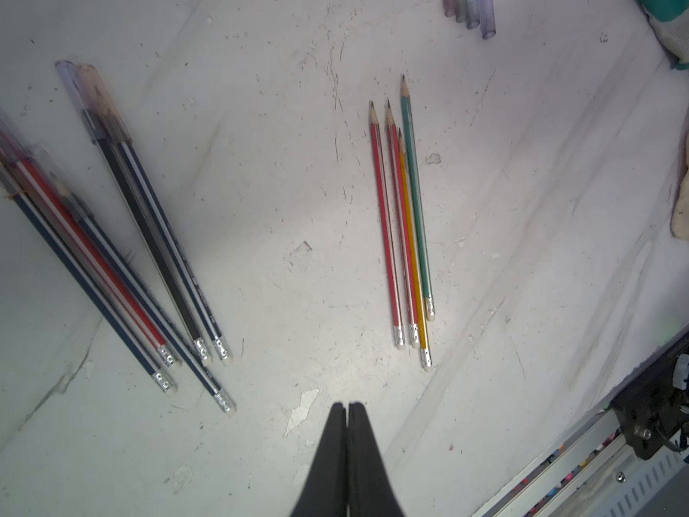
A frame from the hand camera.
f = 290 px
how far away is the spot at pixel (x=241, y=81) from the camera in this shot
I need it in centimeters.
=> about 20.8 cm
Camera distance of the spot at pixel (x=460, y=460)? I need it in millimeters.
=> about 256 mm
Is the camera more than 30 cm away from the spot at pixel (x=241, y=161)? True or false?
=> false
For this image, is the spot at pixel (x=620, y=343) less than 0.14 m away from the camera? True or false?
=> false
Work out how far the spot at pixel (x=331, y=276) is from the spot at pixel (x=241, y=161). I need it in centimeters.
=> about 10.2 cm
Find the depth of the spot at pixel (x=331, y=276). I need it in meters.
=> about 0.226 m
